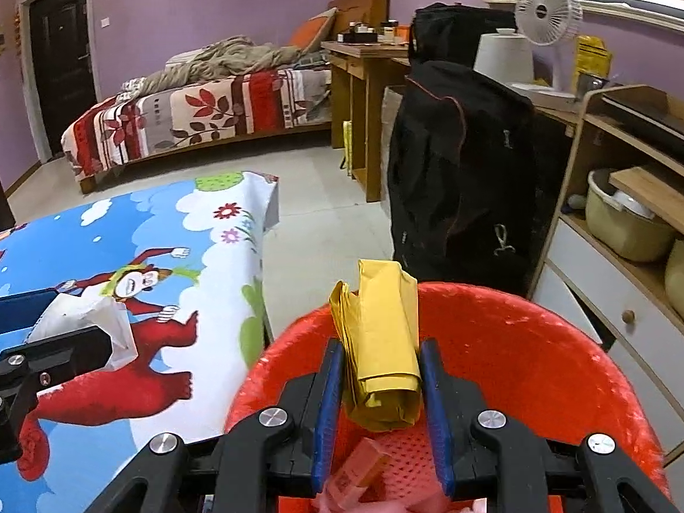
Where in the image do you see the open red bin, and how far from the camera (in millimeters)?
(554, 361), 248 millimeters
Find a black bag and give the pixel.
(454, 174)
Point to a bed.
(191, 122)
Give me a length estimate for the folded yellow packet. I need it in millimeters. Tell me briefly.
It comes to about 61 millimeters.
